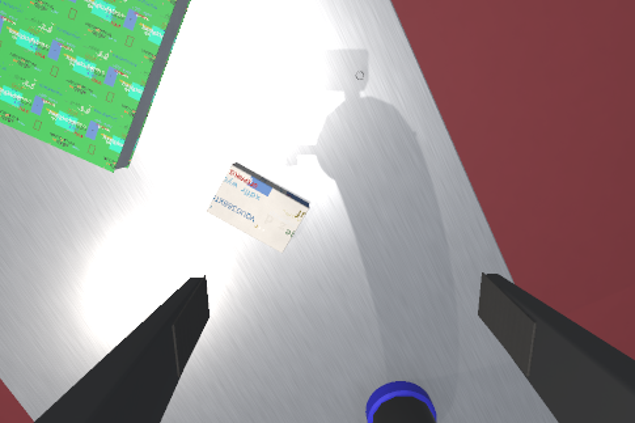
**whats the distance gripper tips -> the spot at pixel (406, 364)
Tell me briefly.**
I estimate 16.0 inches.

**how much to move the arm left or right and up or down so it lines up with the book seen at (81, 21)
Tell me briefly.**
9.5 inches left and 6.0 inches up should do it.

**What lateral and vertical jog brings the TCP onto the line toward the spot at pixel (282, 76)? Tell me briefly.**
1.8 inches left and 4.0 inches up.

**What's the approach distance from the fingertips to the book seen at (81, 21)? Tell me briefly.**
Looks like 10.4 inches.

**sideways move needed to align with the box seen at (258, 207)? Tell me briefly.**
2.8 inches left.

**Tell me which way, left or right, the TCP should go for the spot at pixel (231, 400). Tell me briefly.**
Left.

